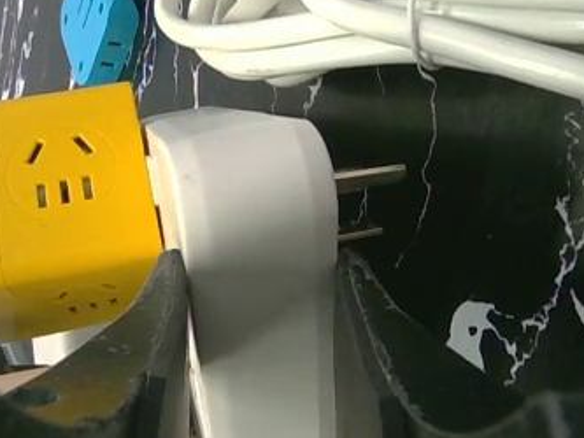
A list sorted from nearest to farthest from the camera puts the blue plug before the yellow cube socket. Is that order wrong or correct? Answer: wrong
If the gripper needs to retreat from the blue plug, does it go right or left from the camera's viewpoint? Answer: right
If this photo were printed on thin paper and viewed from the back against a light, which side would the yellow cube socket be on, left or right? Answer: right
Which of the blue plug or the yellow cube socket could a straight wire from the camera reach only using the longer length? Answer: the blue plug
